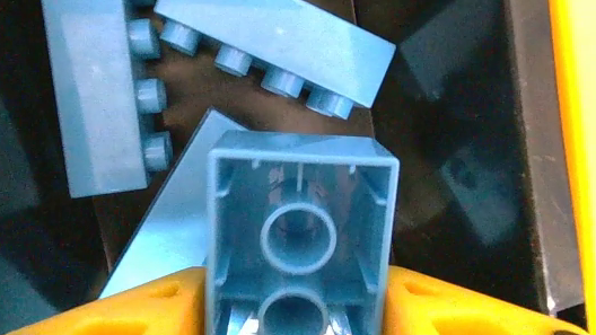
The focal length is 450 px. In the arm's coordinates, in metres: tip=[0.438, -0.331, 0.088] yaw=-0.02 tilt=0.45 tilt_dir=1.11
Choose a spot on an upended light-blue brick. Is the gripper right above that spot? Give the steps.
Upended light-blue brick: at (300, 195)
Going straight down, the gripper lands at: (291, 290)
Gap right in the picture ≈ 0.001 m
Gap up in the picture ≈ 0.022 m
Picture right, in the arm's axes = (cos(yaw), sin(yaw)) = (cos(-0.02), sin(-0.02)) = (1.000, -0.020)
Picture up, in the arm's axes = (-sin(yaw), cos(yaw)) = (0.020, 1.000)
Move = gap right · picture right + gap up · picture up = 0.001 · (1.000, -0.020) + 0.022 · (0.020, 1.000) = (0.001, 0.022) m
Target = tip + move = (0.438, -0.331) + (0.001, 0.022) = (0.439, -0.309) m
Length of the move = √(0.001² + 0.022²) = 0.022 m
Lined up (within 0.02 m)? 0.022 ≥ 0.02, so no
